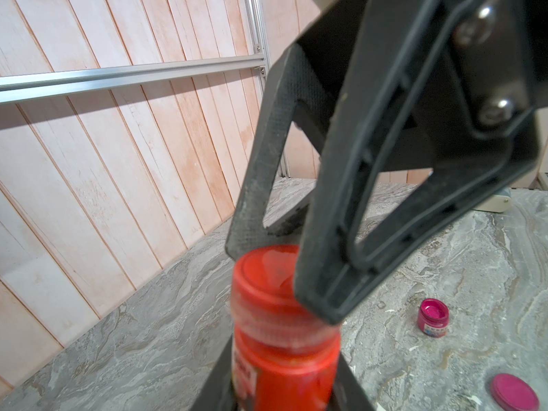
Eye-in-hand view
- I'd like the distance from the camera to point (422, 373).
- about 25.4 centimetres
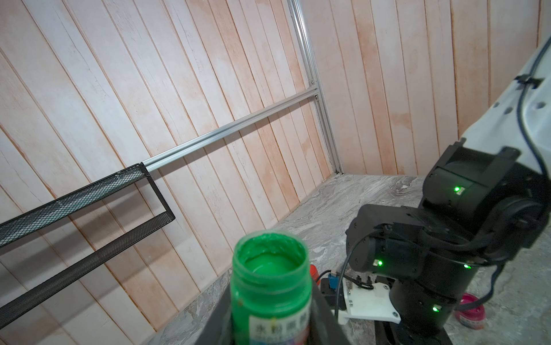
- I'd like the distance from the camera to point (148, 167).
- about 47.7 centimetres
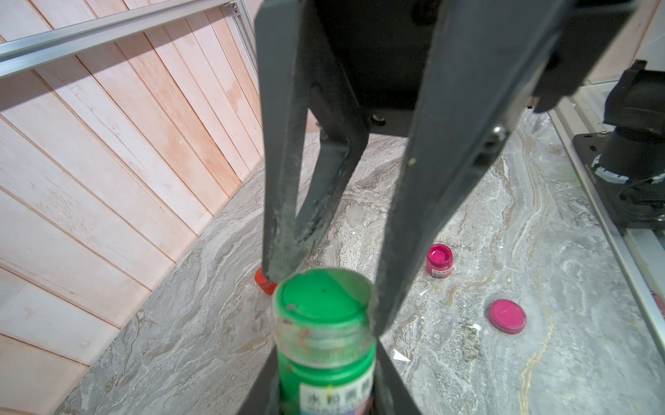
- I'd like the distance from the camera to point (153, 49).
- about 47.2 centimetres
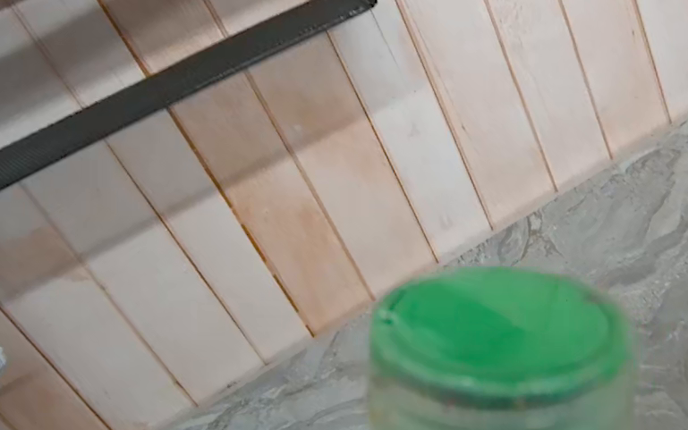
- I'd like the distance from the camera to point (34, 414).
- about 59.4 centimetres
